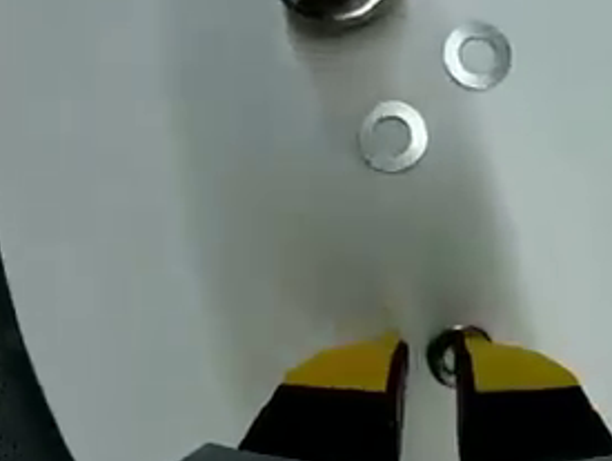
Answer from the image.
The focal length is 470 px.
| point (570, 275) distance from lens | 0.11 m. |
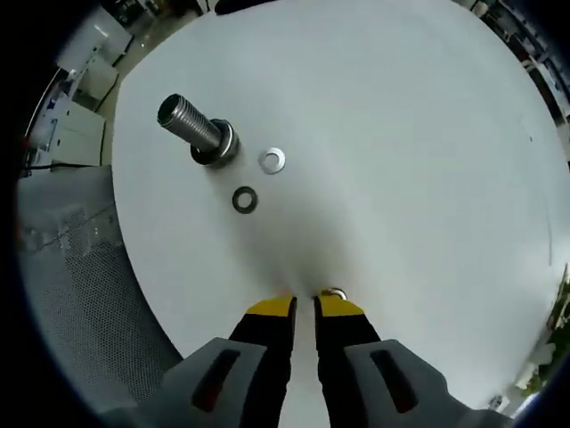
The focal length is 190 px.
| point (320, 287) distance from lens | 0.12 m. |
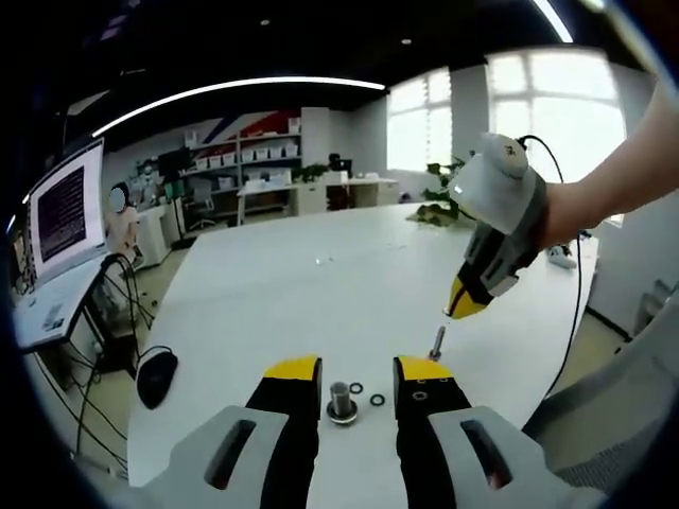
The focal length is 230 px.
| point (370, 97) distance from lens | 4.28 m. |
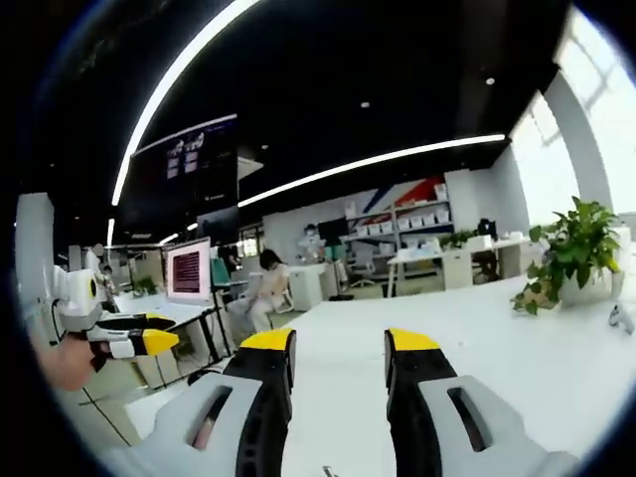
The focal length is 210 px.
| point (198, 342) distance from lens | 1.68 m. |
